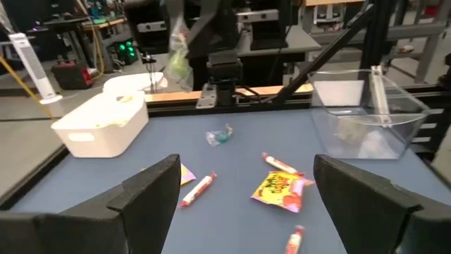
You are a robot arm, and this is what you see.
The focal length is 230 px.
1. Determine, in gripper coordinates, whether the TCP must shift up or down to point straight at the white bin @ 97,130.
down
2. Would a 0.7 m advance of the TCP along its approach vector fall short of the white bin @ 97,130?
no
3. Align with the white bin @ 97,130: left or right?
left
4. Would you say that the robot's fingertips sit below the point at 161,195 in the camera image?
no
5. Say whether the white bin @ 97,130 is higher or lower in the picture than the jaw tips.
higher
